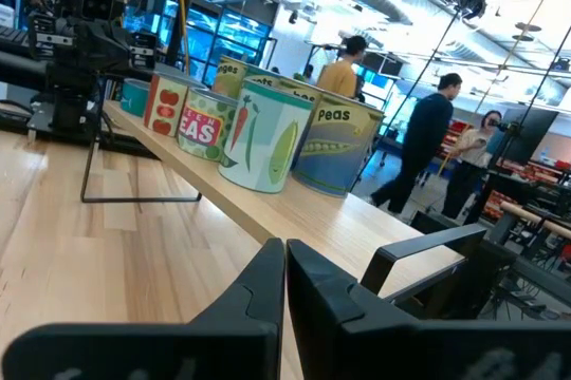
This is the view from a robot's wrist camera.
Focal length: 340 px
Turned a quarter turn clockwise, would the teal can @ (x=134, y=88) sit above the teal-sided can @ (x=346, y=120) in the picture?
yes
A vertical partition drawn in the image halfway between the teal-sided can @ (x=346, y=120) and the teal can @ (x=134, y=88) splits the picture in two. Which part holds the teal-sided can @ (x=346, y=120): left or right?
right
